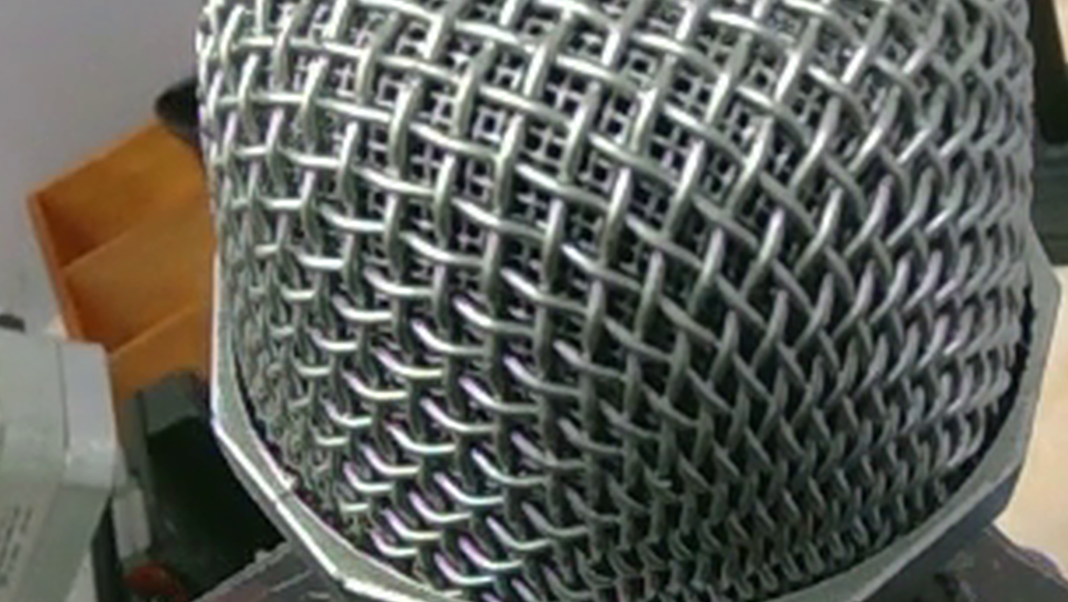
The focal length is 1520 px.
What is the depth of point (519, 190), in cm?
7.7
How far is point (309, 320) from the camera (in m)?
0.083
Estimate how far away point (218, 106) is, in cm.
8.4
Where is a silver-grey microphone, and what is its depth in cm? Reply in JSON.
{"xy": [639, 292], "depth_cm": 7.8}
